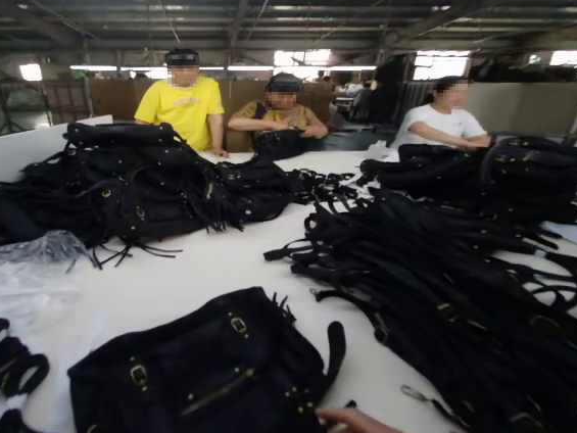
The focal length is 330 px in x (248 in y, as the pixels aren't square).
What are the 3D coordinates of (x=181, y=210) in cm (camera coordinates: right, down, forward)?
(-29.6, -2.0, 89.2)

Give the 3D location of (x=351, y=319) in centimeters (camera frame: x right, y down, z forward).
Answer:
(10.5, 23.7, 67.6)

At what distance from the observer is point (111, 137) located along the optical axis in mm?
883

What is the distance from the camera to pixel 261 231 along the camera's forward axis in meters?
0.977

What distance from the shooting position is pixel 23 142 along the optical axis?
3.083 ft

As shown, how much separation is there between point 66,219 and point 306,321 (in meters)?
0.651

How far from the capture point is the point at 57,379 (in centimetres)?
48.0

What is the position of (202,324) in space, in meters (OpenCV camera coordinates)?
(-0.138, 0.223, 0.549)

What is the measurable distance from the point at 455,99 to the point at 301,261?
6.363 feet

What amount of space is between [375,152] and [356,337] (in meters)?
1.425

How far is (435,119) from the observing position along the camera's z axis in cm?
207.8

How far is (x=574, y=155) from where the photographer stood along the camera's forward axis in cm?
111.7

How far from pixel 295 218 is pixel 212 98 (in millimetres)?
1089

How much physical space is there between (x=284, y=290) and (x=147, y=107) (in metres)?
1.533

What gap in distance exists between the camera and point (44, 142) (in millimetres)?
991

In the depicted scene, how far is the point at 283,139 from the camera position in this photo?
1.616 m

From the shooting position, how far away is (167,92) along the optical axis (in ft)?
5.066

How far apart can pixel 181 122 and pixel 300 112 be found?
2.236 feet
